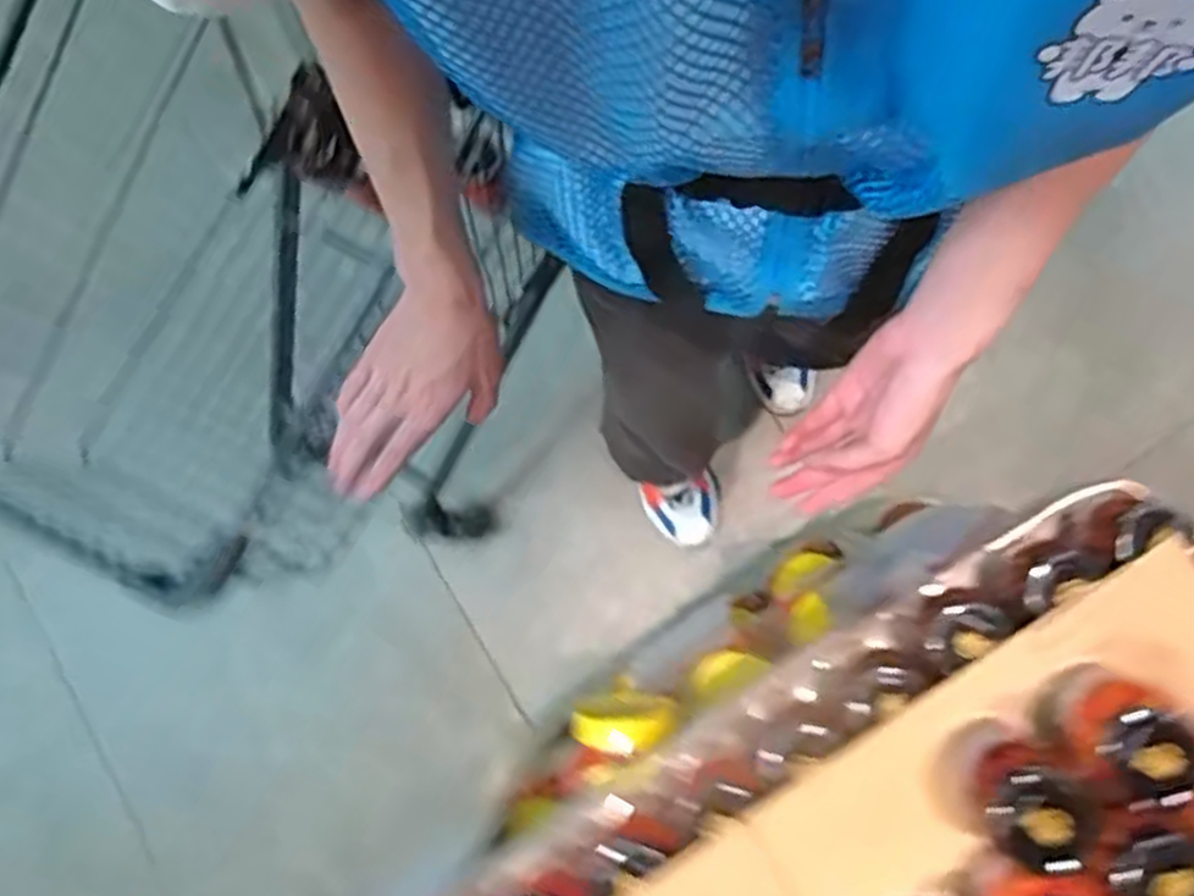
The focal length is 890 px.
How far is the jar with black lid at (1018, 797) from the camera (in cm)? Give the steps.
Edges: (957, 735), (1086, 865)
Physical size ≈ 11.7 cm
Apparent size = sqrt((1086 - 957)^2 + (865 - 735)^2) = 183 px
Distance = focal length * physical size / apparent size = 890 * 11.7 / 183 = 56.9 cm
